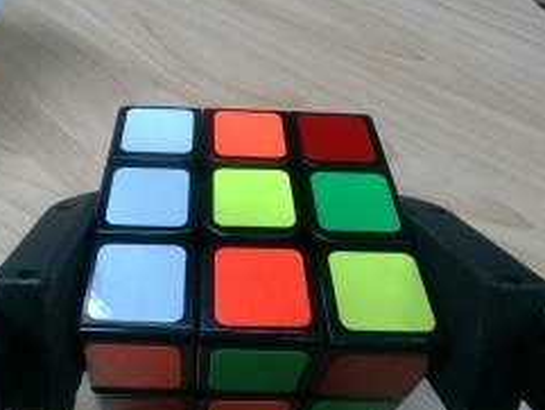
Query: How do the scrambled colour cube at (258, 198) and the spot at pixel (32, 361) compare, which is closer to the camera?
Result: The spot at pixel (32, 361).
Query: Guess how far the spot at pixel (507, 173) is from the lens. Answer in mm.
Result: I'd estimate 199 millimetres.
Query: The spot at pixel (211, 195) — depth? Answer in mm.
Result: The camera is 79 millimetres from the spot at pixel (211, 195).
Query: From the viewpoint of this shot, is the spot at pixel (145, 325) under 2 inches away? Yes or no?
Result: No
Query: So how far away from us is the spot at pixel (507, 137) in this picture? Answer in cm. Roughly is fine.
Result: Roughly 21 centimetres from the viewpoint.
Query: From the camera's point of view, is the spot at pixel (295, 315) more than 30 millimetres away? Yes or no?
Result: Yes
